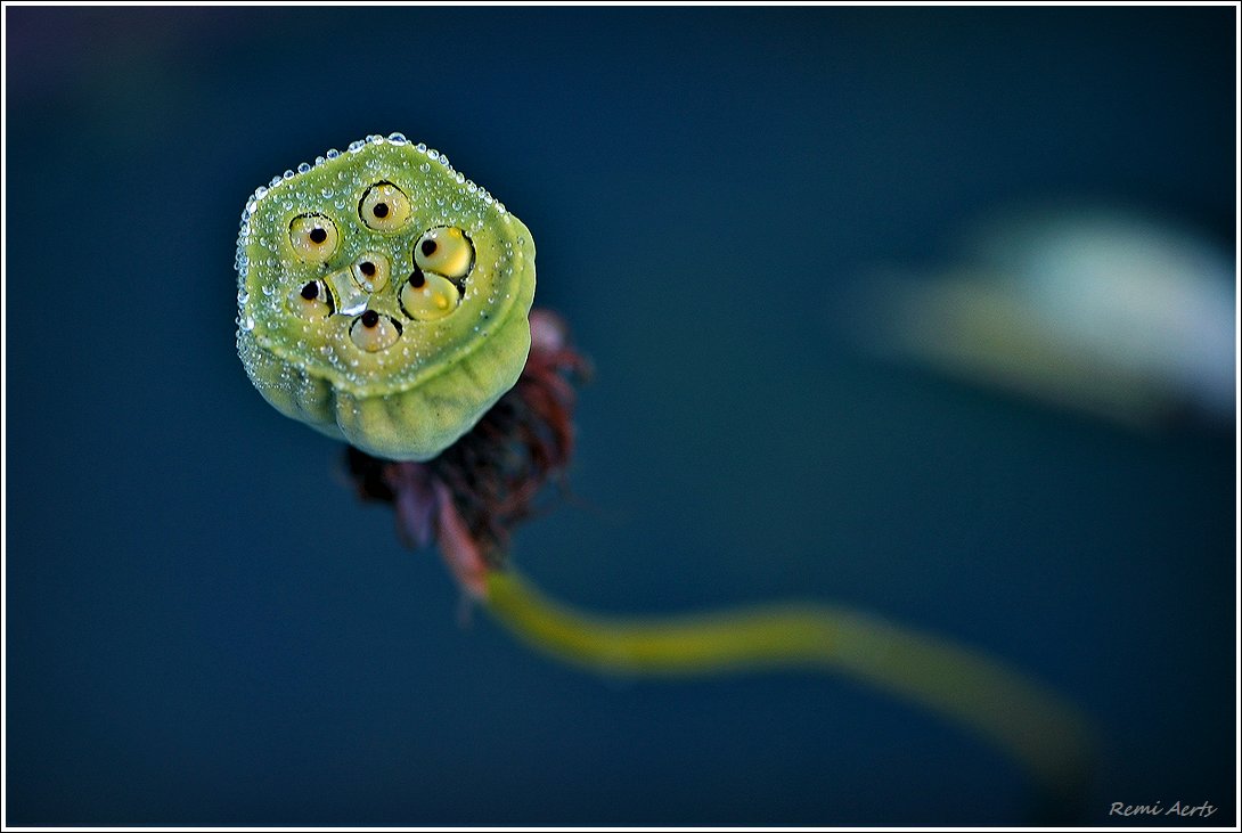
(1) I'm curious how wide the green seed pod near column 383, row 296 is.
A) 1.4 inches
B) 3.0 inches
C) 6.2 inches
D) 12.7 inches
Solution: A
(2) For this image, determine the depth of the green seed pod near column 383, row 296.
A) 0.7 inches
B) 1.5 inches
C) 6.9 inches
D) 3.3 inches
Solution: C
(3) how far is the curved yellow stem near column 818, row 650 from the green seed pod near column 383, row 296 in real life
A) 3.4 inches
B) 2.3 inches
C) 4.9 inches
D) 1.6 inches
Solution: C
